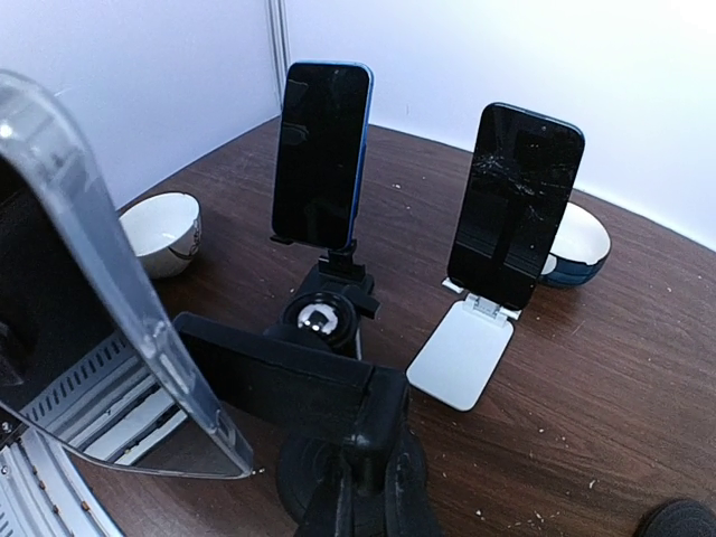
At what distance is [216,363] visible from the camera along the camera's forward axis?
0.309 feet

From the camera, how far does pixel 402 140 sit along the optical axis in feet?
2.173

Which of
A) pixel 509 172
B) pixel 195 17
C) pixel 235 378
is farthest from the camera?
pixel 195 17

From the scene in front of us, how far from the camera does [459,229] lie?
0.277 meters

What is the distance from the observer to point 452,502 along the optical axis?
0.790 feet

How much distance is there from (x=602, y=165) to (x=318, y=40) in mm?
599

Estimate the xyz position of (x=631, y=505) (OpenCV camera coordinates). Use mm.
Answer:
(222, 198, 216)

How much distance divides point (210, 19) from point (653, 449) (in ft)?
2.984

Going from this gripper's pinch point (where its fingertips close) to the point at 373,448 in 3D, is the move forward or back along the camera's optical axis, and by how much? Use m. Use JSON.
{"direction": "back", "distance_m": 0.018}

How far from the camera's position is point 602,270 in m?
0.414

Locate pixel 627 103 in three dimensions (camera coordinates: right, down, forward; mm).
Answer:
(403, -250, 447)

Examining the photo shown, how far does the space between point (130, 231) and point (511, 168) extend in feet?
1.398

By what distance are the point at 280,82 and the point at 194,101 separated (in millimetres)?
230

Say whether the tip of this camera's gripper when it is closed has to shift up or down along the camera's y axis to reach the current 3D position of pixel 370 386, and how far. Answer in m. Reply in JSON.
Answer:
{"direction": "up", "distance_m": 0.027}

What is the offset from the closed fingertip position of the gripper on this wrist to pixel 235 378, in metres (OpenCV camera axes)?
(-0.035, -0.025, 0.002)

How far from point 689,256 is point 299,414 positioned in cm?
61.9

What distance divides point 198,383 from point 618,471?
0.337 meters

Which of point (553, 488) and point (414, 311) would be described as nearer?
point (553, 488)

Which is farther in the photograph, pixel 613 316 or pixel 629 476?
pixel 613 316

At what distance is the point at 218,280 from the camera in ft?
1.353

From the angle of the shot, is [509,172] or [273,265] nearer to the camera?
[509,172]

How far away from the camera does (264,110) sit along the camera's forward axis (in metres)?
0.800

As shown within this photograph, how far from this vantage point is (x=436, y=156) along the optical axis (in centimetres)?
61.7

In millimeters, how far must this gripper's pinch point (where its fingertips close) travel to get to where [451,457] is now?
211

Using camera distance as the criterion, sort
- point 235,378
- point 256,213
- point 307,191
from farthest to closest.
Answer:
point 256,213 → point 307,191 → point 235,378

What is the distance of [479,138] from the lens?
238mm

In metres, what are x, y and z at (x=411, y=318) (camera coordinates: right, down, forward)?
(0.047, 0.051, 0.370)
